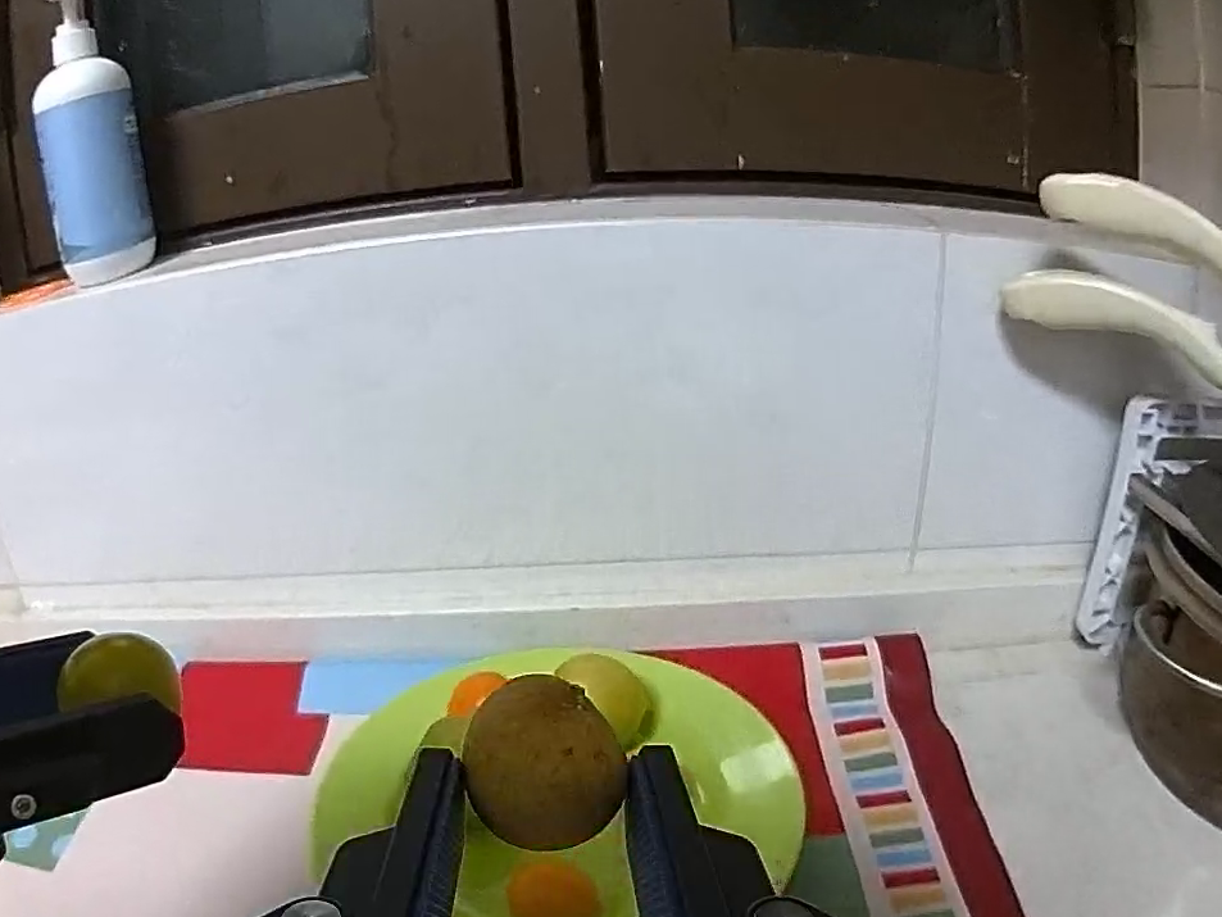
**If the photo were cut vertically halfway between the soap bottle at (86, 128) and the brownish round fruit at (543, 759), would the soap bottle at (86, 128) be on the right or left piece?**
Left

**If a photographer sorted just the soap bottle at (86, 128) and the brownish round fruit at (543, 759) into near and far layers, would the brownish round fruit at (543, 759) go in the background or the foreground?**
The foreground

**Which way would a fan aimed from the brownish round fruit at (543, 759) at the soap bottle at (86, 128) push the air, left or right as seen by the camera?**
Left

